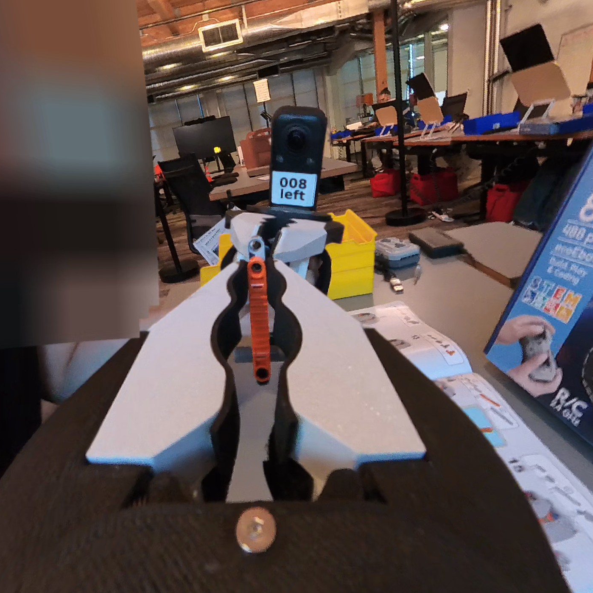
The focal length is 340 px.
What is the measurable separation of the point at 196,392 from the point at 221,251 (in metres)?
0.678

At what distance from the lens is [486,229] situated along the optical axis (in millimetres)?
778

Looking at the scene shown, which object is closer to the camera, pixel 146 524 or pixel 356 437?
pixel 146 524

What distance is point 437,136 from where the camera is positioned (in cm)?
322.1

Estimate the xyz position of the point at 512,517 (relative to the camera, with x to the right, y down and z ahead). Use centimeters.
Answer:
(3.4, 3.6, 6.0)

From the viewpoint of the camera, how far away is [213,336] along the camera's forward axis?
91mm

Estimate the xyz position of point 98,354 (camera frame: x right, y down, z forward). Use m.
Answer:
(-0.228, 0.067, 0.368)

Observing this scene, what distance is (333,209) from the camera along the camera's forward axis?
4.413 m

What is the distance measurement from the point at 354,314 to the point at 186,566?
49.0 cm

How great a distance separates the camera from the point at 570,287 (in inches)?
11.78

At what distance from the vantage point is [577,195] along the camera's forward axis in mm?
307

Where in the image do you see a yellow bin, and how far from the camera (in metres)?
(353, 250), 0.540 metres

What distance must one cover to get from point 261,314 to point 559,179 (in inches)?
111.30

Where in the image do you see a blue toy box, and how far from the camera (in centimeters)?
(582,281), 29.0 centimeters

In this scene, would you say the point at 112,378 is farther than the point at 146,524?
Yes

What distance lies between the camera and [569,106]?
2141mm

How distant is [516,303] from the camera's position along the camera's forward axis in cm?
34.2

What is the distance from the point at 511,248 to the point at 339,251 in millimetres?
342

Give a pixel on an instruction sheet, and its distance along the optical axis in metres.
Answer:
[516, 435], 0.303 metres
